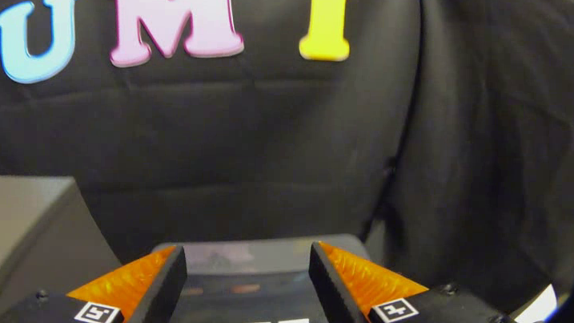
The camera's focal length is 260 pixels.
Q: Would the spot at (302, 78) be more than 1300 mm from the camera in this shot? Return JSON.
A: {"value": false}
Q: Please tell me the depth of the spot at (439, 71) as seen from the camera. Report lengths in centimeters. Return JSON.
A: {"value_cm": 69.5}
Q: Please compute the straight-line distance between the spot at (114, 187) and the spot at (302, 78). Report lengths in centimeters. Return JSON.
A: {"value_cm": 66.7}
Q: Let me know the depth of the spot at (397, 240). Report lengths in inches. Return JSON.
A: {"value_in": 35.1}
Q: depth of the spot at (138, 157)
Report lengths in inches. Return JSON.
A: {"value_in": 25.7}
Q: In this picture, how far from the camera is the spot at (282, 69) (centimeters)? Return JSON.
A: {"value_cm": 62.9}
